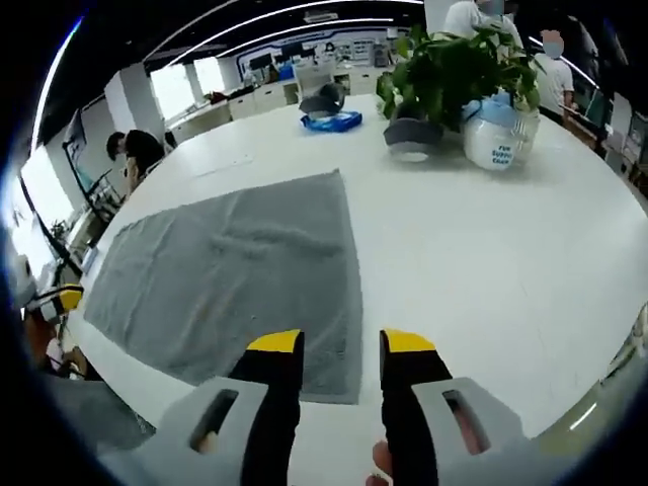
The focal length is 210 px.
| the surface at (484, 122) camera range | 10.1 in |
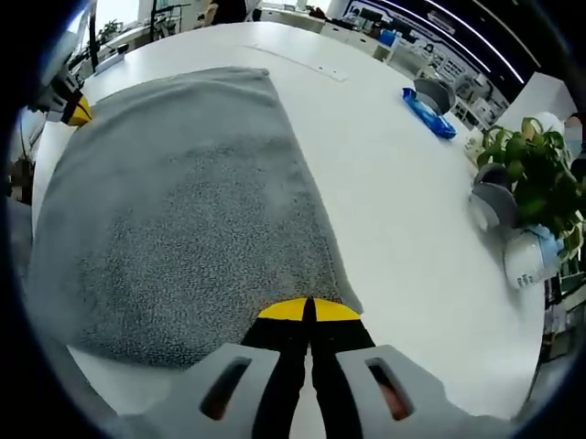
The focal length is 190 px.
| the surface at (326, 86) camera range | 11.1 in |
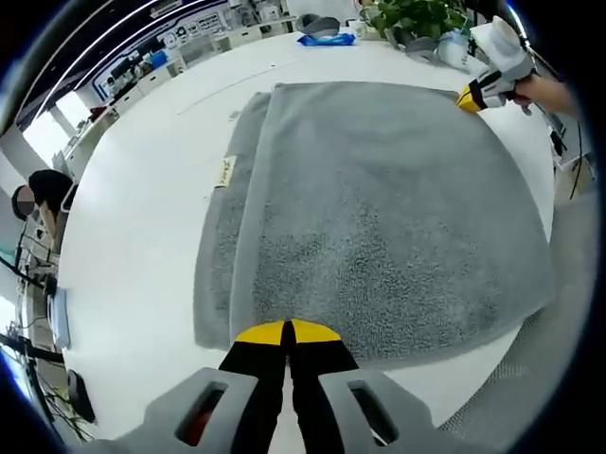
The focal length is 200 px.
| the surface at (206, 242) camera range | 5.9 in |
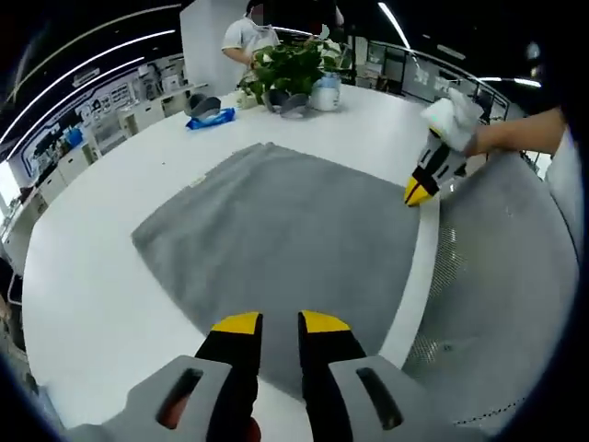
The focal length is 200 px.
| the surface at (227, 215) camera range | 10.7 in |
